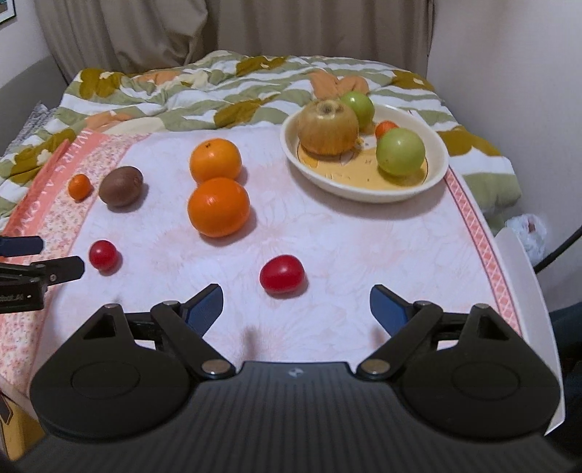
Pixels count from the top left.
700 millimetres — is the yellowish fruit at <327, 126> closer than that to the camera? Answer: Yes.
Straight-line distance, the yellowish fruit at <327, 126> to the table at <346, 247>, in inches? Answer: Approximately 5.2 inches.
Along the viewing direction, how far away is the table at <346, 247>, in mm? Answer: Maybe 241 millimetres.
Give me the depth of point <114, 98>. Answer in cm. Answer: Around 82.0 centimetres.
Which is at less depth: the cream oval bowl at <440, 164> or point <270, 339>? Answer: That would be point <270, 339>.
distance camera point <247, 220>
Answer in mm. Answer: Maybe 263 millimetres.
